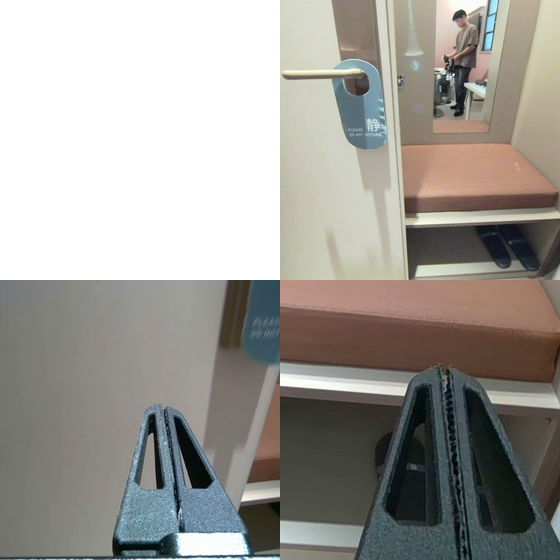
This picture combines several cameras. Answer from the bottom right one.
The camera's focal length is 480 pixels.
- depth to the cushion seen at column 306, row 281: 642 mm.
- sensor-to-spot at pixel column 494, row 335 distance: 633 mm.
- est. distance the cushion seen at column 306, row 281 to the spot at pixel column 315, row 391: 155 mm.
